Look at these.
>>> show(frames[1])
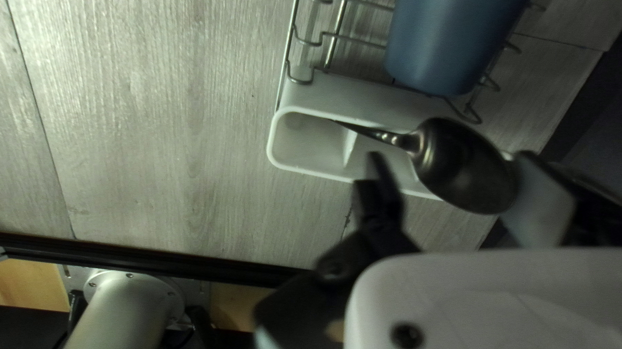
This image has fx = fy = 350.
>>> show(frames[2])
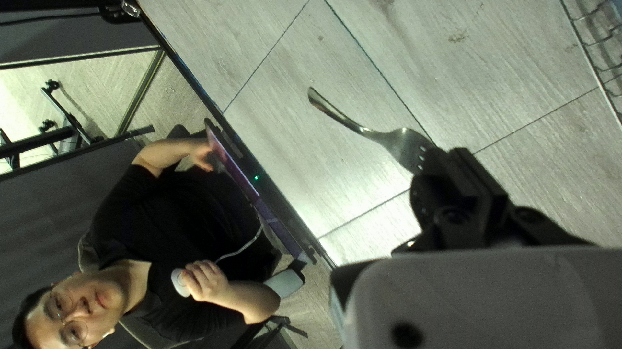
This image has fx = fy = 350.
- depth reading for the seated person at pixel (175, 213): 826 mm
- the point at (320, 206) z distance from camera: 649 mm
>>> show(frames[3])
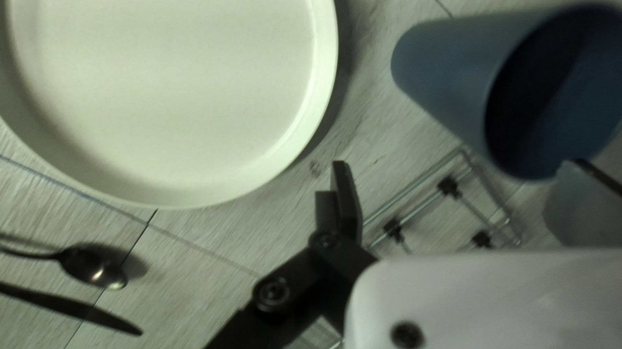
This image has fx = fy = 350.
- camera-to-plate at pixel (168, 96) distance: 285 mm
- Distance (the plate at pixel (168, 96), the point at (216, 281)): 198 mm
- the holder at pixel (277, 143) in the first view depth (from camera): 219 mm
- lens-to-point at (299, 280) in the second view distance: 1159 mm
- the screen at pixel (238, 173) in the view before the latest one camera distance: 744 mm
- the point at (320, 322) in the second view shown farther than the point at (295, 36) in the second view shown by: 1879 mm
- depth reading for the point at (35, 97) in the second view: 2392 mm
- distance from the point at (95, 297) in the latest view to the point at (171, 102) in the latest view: 221 mm
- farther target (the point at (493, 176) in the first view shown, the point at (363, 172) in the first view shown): the point at (363, 172) in the first view shown
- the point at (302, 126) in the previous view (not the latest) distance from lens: 596 mm
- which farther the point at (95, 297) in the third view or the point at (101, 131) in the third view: the point at (95, 297) in the third view
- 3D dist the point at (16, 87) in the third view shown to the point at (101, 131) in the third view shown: 62 mm
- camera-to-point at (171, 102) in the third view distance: 287 mm
